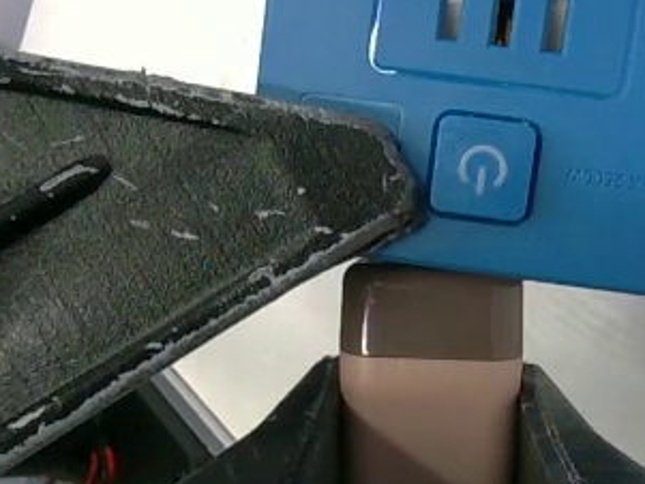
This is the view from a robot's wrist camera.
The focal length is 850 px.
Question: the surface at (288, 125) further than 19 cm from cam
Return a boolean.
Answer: False

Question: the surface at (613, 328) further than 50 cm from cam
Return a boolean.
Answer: False

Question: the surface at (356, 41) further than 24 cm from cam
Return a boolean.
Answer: False

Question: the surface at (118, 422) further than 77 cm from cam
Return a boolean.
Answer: False

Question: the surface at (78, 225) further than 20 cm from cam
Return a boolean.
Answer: False

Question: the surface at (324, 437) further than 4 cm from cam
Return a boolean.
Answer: True

